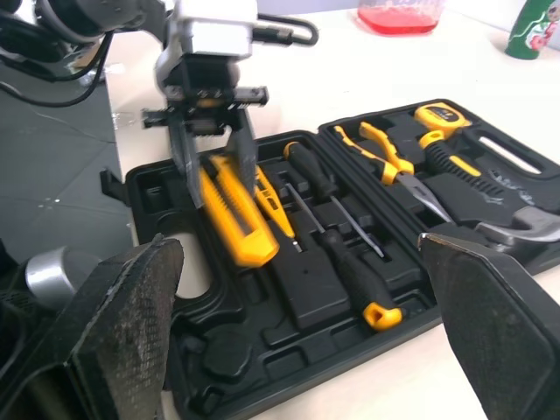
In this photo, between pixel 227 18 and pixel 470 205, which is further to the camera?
pixel 470 205

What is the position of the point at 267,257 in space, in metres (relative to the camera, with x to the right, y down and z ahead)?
(-0.006, 0.028, 0.209)

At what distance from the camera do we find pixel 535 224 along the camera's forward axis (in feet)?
0.892

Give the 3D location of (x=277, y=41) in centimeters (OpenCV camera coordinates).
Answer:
(0.0, -12.0, 24.1)

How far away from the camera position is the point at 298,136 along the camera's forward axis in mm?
360

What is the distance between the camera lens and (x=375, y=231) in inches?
10.89

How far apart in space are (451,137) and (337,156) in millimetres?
140

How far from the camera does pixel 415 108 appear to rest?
0.411 m

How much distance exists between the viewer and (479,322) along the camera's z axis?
7.2 centimetres

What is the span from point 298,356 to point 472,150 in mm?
289

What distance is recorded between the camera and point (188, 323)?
0.211 metres

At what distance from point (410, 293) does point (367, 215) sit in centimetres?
7.2

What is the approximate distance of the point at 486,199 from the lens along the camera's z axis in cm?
29.4

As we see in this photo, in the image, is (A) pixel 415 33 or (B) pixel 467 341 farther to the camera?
(A) pixel 415 33

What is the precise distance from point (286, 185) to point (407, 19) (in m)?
0.596

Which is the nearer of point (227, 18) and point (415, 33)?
point (227, 18)

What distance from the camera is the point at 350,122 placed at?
14.92 inches

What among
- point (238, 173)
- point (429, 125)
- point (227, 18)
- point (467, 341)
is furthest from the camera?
point (429, 125)

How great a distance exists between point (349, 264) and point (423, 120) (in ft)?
0.768

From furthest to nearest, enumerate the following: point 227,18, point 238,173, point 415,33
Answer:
point 415,33, point 238,173, point 227,18

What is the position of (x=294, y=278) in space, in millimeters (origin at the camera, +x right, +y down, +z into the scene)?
(11, 47, 236)

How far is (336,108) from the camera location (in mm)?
454

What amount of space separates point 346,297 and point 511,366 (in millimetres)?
168
